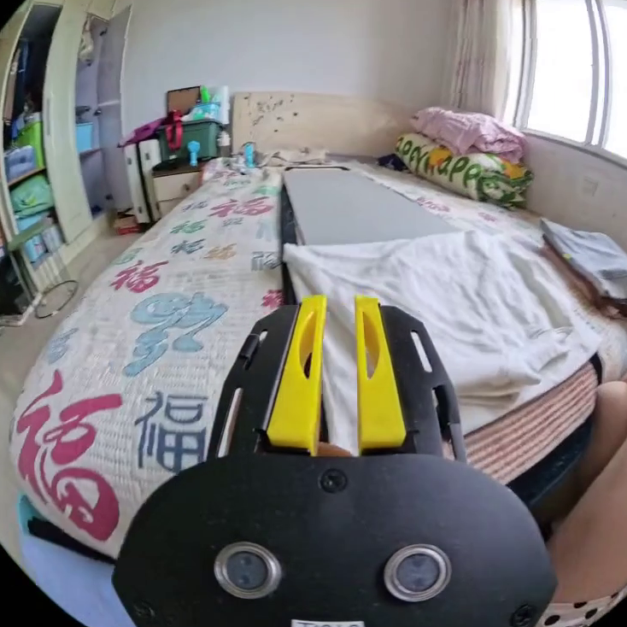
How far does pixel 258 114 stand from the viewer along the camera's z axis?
1.898 m

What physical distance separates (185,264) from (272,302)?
280 millimetres

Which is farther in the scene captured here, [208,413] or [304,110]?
[304,110]

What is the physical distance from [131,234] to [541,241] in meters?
3.258

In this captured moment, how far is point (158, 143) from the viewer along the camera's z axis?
1.667 metres

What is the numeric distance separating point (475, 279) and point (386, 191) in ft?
2.594

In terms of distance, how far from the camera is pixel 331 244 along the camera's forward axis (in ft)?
1.803

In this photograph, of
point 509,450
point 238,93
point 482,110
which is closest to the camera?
point 509,450

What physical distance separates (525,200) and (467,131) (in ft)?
2.475

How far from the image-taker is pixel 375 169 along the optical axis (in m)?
1.835

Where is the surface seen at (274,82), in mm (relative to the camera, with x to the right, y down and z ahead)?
(-481, -2324, 1734)

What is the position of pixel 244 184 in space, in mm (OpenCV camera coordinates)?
(-405, -713, 1214)

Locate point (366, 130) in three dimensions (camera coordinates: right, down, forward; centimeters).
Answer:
(52.9, -196.3, 206.8)

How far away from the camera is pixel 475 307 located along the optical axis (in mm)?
384

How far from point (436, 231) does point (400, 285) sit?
33.5 cm

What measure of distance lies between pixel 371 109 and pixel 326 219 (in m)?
2.328

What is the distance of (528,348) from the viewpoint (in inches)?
11.74

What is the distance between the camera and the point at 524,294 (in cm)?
40.7

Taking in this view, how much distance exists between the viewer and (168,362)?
1.064ft

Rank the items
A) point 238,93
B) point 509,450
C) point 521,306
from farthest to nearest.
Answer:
point 238,93 > point 521,306 > point 509,450

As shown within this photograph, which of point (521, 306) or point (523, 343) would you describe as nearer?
point (523, 343)

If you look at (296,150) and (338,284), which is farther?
(296,150)

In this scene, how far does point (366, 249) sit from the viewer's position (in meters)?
0.530
